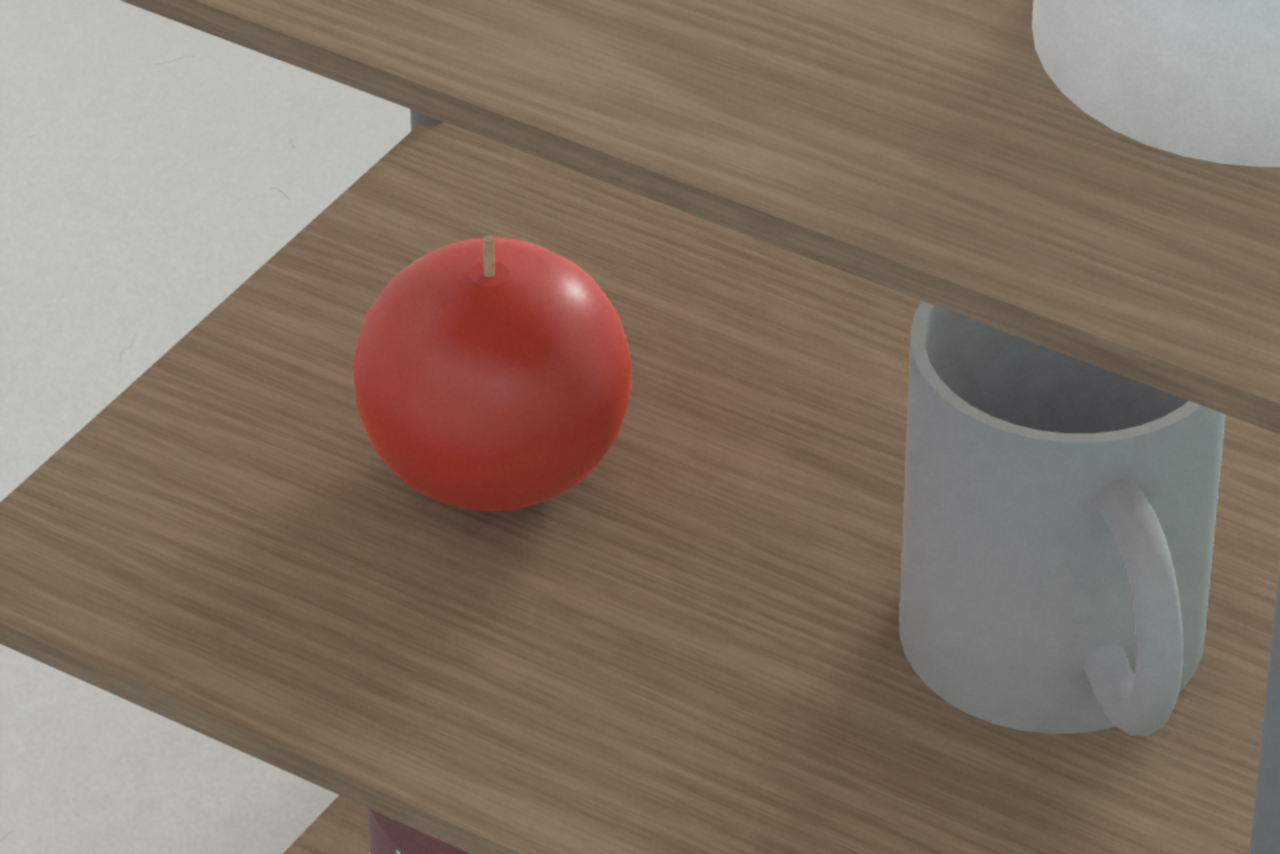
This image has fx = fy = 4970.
When the spot at (261, 765) and the mug located at (1051, 532) are compared by camera distance, the farther is the spot at (261, 765).
For the spot at (853, 564) versus the spot at (1202, 218), the deeper object is the spot at (853, 564).
Looking through the camera, the spot at (414, 834) is about 48.0 in away.
The camera sees the spot at (370, 828) at a depth of 48.8 in.
Of the spot at (809, 230) and the spot at (805, 271), the more distant from the viewpoint is the spot at (805, 271).
